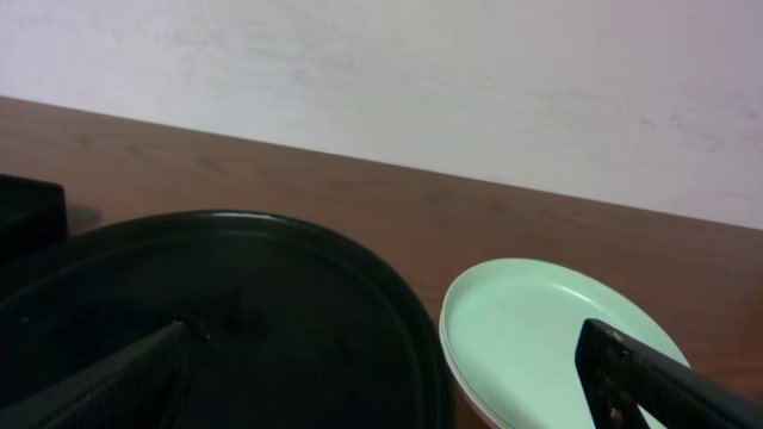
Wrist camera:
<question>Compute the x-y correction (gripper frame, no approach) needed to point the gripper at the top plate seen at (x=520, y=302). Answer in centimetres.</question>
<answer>Go 12.4 centimetres to the right and 14.2 centimetres down.</answer>
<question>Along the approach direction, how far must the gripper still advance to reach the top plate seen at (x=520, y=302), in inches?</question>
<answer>The top plate seen at (x=520, y=302): 8.1 inches.</answer>
